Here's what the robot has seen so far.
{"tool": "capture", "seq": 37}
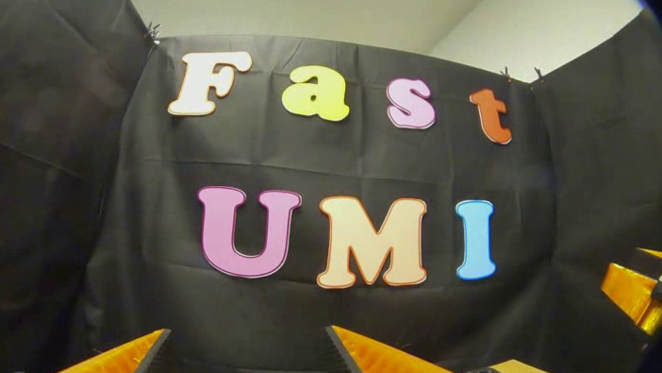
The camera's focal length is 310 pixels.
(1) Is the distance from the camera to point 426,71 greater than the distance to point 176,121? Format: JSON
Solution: {"estimate": true}
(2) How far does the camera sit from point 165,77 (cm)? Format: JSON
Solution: {"estimate_cm": 91.9}
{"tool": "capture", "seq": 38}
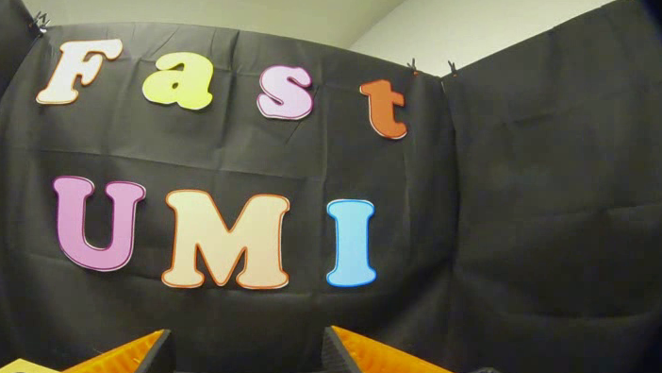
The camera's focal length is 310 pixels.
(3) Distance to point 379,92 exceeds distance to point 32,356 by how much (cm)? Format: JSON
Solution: {"estimate_cm": 63.5}
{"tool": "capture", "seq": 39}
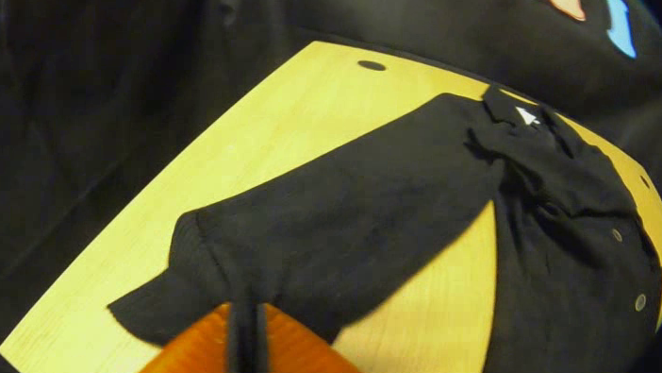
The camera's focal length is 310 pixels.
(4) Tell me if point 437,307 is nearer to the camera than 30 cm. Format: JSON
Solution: {"estimate": true}
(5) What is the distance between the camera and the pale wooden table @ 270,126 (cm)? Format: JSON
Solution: {"estimate_cm": 28.5}
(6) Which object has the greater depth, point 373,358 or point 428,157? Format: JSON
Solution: {"estimate": "point 428,157"}
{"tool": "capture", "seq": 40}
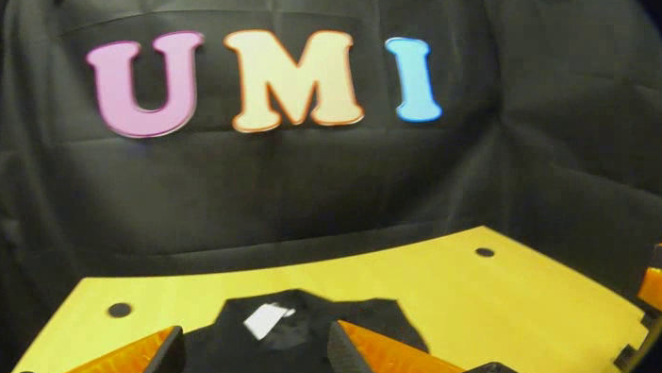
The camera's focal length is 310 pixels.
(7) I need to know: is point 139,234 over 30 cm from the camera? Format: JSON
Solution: {"estimate": true}
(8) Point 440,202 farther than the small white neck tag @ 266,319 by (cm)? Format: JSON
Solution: {"estimate_cm": 49.4}
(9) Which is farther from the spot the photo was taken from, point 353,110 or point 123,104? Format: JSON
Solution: {"estimate": "point 353,110"}
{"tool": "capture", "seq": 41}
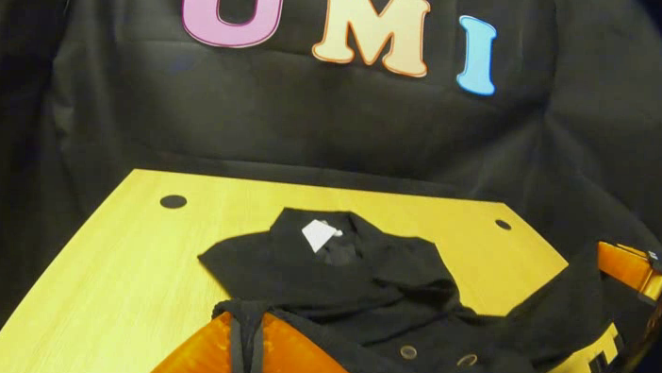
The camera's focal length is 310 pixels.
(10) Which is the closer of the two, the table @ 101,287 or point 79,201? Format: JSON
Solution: {"estimate": "table @ 101,287"}
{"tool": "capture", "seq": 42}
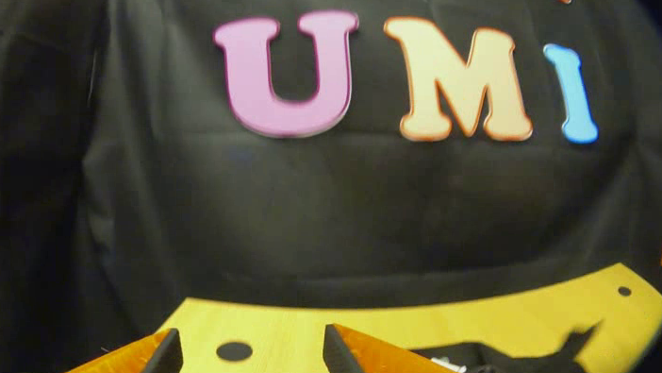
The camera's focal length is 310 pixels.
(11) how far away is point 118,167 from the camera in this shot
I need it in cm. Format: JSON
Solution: {"estimate_cm": 58.1}
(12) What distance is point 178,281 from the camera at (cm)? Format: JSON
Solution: {"estimate_cm": 63.0}
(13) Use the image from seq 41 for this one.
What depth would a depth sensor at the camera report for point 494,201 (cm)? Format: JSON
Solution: {"estimate_cm": 94.7}
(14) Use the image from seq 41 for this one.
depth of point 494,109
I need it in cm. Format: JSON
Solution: {"estimate_cm": 85.3}
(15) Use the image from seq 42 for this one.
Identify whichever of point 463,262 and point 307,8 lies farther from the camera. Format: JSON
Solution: {"estimate": "point 463,262"}
